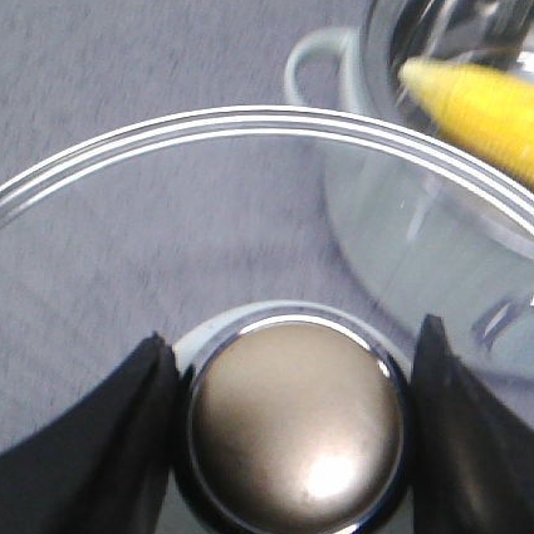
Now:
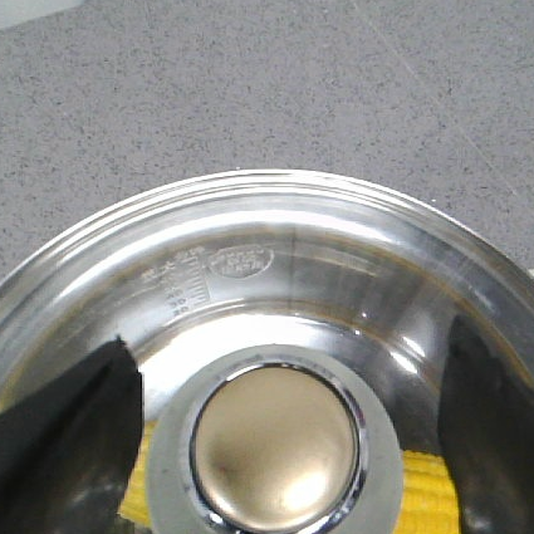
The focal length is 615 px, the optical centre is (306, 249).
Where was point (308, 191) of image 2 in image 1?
out of view
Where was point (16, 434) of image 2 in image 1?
on the gripper
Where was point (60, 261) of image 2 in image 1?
out of view
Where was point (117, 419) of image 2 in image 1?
on the gripper
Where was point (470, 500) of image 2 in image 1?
on the gripper
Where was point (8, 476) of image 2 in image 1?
on the gripper
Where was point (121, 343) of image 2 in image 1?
on the gripper
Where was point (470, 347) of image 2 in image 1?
on the gripper
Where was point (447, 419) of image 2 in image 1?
on the gripper
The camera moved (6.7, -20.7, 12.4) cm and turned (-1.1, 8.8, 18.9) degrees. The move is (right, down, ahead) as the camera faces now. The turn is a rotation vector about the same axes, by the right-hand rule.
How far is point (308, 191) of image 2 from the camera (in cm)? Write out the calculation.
Match in image 1: out of view, so can't triangulate
Depth by eye ≈ 24.6 cm
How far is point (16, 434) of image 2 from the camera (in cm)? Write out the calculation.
Match in image 1: it moves with the camera, so can't triangulate
Depth by eye ≈ 7.6 cm
